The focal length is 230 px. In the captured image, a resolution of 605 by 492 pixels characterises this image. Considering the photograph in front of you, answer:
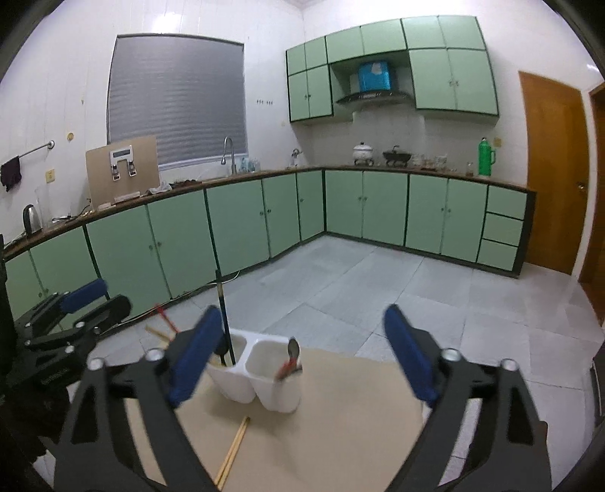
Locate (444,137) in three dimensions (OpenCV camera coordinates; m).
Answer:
(1.428, -1.126, 1.844)

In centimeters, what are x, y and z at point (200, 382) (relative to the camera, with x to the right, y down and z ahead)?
(-20.1, 26.2, 36.5)

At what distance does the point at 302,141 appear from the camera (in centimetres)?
277.3

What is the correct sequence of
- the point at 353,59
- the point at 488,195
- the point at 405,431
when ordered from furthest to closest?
the point at 353,59
the point at 488,195
the point at 405,431

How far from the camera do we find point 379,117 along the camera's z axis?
2.224 meters

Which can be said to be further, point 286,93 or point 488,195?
point 286,93

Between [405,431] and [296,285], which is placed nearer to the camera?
[405,431]

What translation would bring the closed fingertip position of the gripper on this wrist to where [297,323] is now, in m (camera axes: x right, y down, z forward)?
(-0.037, 0.393, 1.149)

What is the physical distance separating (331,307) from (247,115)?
6.710 ft

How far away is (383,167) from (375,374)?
2.057m

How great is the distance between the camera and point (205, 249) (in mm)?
1552

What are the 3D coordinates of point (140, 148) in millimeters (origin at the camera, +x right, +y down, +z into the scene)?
(-1123, -684, 1201)

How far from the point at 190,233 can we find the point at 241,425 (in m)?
1.392

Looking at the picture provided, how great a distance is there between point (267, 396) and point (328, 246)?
207.1 cm

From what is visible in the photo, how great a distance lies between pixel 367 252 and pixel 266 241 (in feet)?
3.067

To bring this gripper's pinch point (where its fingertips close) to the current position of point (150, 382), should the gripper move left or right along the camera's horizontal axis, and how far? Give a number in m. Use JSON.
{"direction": "left", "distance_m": 0.059}

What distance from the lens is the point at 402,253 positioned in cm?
204.1

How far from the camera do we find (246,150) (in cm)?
221.6

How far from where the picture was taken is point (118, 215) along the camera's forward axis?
1.034 meters

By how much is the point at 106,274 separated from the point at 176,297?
21.66 inches

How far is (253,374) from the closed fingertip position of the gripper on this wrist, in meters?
0.202

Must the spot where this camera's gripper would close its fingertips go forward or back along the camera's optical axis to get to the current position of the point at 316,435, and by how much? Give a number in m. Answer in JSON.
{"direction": "forward", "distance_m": 0.142}

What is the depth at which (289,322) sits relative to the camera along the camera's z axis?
1289 mm

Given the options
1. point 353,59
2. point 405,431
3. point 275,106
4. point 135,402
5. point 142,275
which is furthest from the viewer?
point 275,106

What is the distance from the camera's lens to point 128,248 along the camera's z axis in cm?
111.9

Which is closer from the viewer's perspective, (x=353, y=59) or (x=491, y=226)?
(x=491, y=226)

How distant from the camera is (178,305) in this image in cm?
143.8
